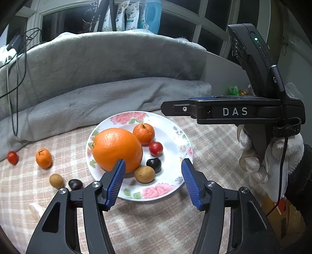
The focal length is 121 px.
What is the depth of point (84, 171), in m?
0.172
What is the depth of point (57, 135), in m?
0.209
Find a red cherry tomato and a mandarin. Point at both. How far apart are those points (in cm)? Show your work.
Red cherry tomato: pixel (156, 148), depth ≈ 20.3 cm
Mandarin: pixel (144, 133), depth ≈ 21.1 cm
Difference across the image ≈ 3.3 cm
Depth difference = 21.1 - 20.3 = 0.8 cm
Total distance = √(difference across the image² + depth difference²) = √(3.3² + 0.8²) = 3.4 cm
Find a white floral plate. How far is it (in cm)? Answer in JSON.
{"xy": [171, 128], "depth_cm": 24.1}
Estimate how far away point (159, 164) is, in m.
0.187
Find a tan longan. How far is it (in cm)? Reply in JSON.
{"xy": [145, 174], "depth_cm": 16.0}
